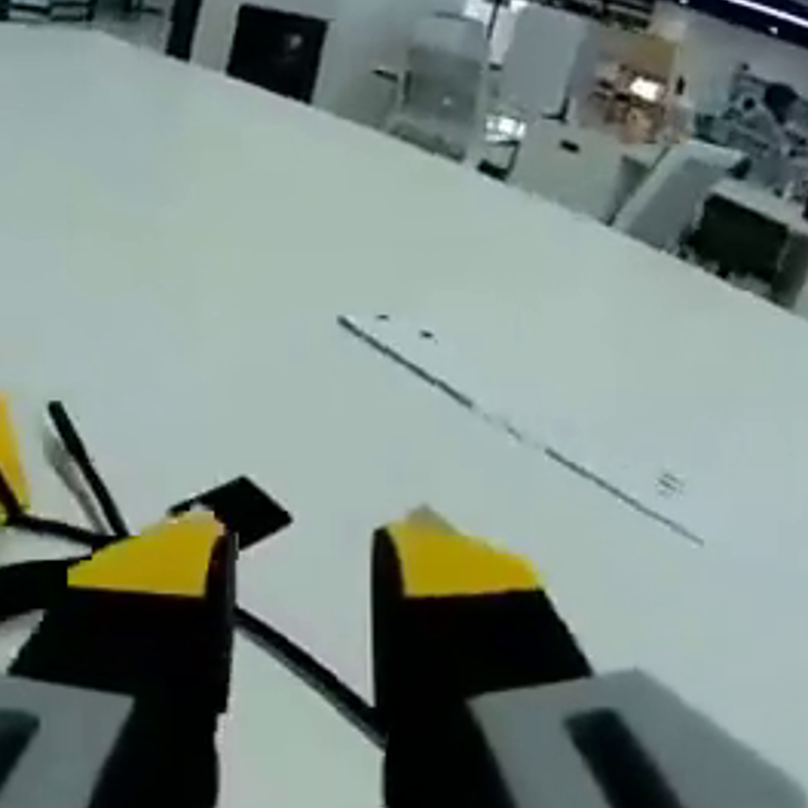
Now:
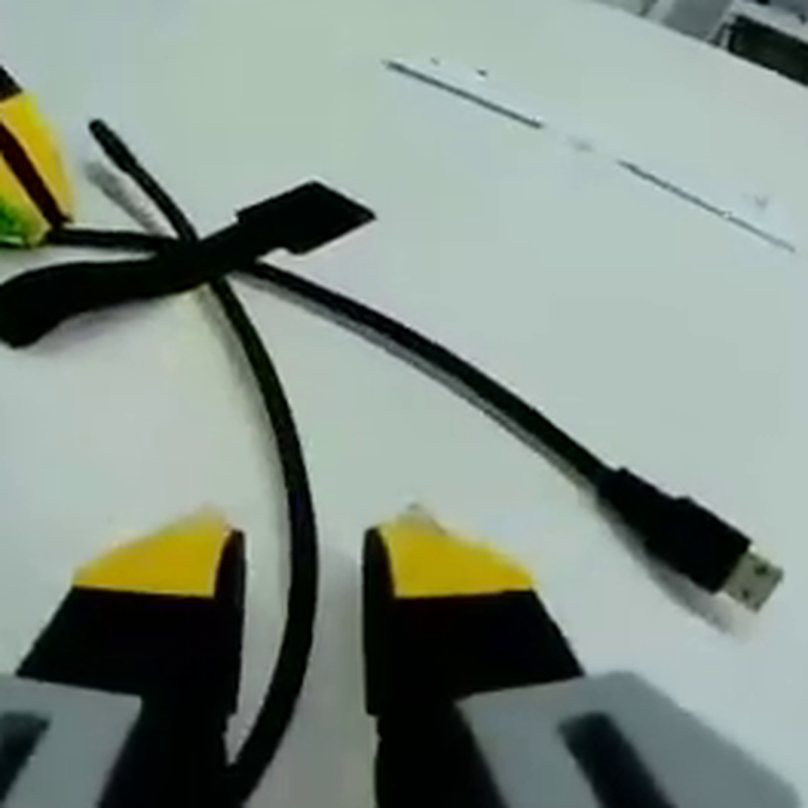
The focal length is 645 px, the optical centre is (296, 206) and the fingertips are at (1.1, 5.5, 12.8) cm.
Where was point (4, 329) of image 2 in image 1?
out of view
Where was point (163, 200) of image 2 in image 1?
[104, 497]
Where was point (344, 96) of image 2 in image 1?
[290, 357]
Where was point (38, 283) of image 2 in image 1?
out of view
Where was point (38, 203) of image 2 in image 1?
out of view
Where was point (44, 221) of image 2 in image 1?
[3, 512]
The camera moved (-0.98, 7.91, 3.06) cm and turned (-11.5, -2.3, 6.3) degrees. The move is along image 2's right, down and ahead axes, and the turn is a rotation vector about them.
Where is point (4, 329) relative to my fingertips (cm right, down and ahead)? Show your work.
Match in image 1: out of view, so can't triangulate
Estimated depth ≈ 16.5 cm
Right of the camera ≈ -8.2 cm
Down from the camera ≈ 3.4 cm
From the fingertips = (right, down, depth) - fingertips = (-8.2, 3.4, 16.5) - (1.1, 5.5, 12.8) = (-9.3, -2.1, 3.7) cm
Would closing now pinch that exact spot? no
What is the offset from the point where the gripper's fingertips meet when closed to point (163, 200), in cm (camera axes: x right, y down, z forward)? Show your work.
Match in image 1: (104, 497)
Lens distortion: too large to triangulate
Estimated depth ≈ 23.4 cm
Right of the camera = (x - centre x) · depth / focal length = (163 - 296) · 23.4 / 645 = -4.8 cm
Down from the camera = (y - centre y) · depth / focal length = (200 - 206) · 23.4 / 645 = -0.2 cm
From the fingertips = (right, down, depth) - fingertips = (-4.8, -0.2, 23.4) - (1.1, 5.5, 12.8) = (-5.9, -5.7, 10.6) cm
Would closing now pinch that exact spot? no
